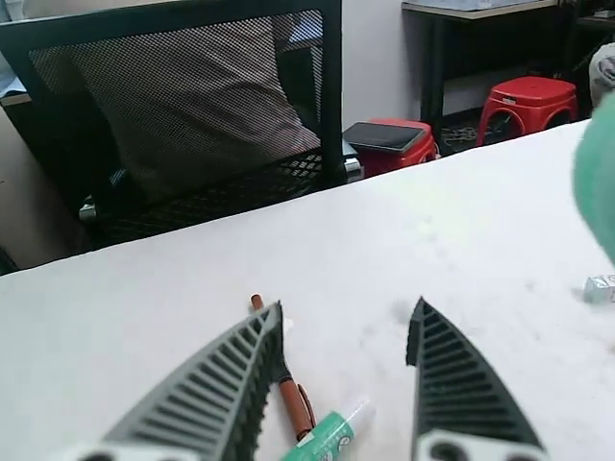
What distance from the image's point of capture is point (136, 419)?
0.088m

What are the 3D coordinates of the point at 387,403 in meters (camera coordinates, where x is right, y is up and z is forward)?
(0.055, -0.110, 0.271)

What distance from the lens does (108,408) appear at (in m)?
0.288

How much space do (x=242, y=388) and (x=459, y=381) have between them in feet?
0.172

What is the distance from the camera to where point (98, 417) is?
283 millimetres

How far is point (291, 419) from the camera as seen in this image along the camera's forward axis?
26.2cm

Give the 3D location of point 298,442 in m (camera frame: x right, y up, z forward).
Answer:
(0.000, -0.126, 0.256)

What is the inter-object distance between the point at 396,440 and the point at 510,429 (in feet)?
0.602

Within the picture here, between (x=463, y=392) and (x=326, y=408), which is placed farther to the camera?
(x=326, y=408)

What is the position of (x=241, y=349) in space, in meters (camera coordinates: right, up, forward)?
(-0.015, -0.031, 0.111)

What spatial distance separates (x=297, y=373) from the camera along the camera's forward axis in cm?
29.7

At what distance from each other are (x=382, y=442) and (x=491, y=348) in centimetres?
10.8

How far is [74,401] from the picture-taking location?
29.5 centimetres

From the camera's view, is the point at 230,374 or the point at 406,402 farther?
the point at 406,402

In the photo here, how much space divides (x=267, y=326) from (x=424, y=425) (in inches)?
1.88

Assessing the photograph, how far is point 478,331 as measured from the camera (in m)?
0.317

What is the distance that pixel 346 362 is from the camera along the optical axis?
298mm

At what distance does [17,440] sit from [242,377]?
0.852 feet

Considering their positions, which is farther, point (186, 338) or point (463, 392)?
point (186, 338)

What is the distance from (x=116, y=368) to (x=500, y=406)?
285mm

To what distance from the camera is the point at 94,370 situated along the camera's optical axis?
1.031 ft
